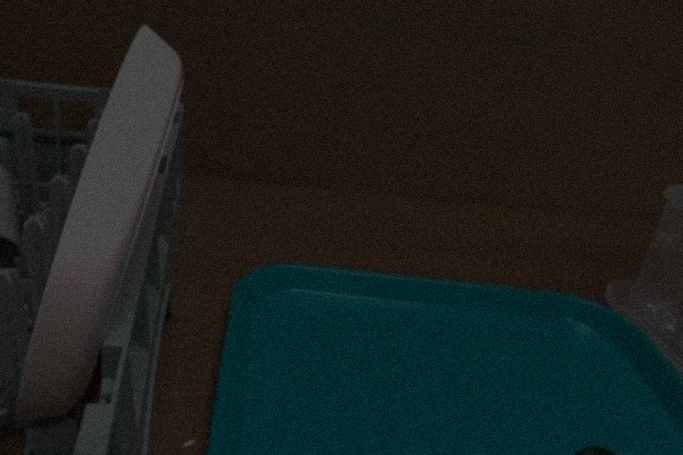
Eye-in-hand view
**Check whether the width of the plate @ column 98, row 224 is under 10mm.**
no

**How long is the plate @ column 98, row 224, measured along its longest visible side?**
Best guess, 151mm.

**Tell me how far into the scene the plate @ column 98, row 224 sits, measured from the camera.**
It's about 193mm away.

